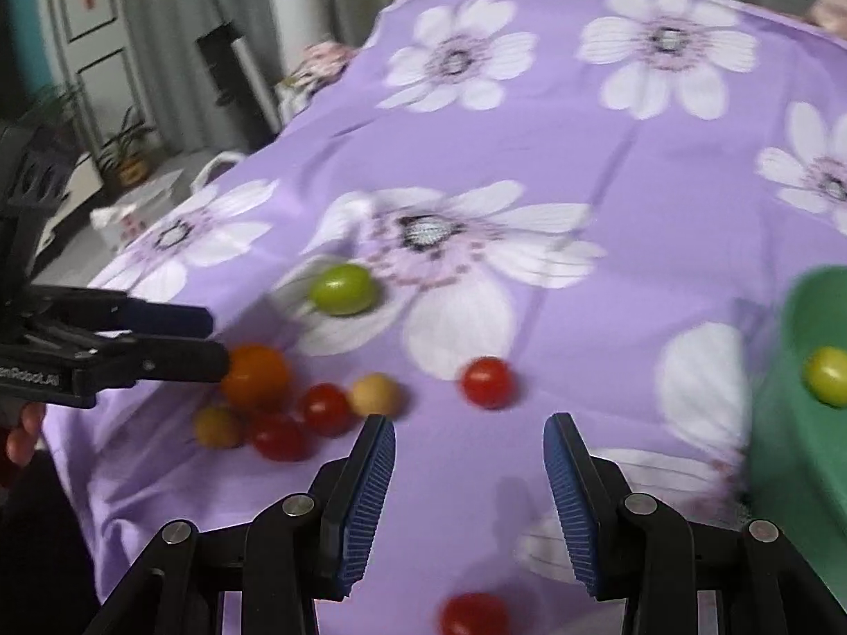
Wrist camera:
Of the green fruit @ 345,290 and the round orange @ 257,381, the camera is farther from the green fruit.
The real-world width of the small red cherry tomato @ 488,378 is close to 2.8 cm.
